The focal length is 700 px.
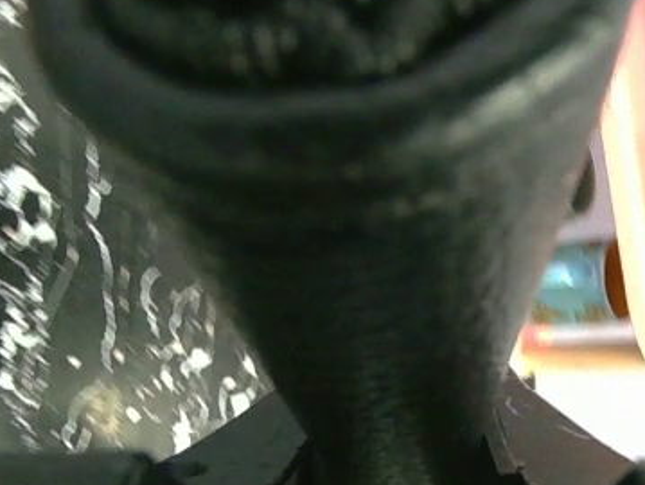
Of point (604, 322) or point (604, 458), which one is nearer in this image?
point (604, 458)

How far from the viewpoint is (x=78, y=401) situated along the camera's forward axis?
1.353 feet

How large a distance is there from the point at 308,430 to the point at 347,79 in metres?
0.046

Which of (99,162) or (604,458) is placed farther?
(99,162)

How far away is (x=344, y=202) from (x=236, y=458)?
48 mm

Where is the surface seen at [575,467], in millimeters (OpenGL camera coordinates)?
(27, -24, -72)

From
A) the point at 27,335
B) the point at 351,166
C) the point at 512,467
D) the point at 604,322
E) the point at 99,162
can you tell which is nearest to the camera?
the point at 351,166

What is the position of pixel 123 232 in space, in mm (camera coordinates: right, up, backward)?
(-119, 6, -444)

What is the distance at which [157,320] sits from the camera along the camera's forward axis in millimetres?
453

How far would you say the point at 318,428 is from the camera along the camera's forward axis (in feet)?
0.235

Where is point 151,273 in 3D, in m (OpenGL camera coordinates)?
(-0.105, -0.020, -0.455)

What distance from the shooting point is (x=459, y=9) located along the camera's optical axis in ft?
0.127

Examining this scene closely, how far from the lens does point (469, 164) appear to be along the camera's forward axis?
1.53 inches

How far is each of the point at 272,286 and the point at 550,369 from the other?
706mm

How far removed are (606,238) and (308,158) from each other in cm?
64.9

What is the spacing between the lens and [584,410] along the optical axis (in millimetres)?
805

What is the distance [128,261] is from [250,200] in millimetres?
419

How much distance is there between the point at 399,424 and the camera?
0.068 metres

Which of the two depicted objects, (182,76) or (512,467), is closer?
(182,76)

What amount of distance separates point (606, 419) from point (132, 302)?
590 millimetres

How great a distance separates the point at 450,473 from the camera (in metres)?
0.086

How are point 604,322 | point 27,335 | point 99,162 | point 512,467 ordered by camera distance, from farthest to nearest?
point 604,322 → point 99,162 → point 27,335 → point 512,467

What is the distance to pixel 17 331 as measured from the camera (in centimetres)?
39.4
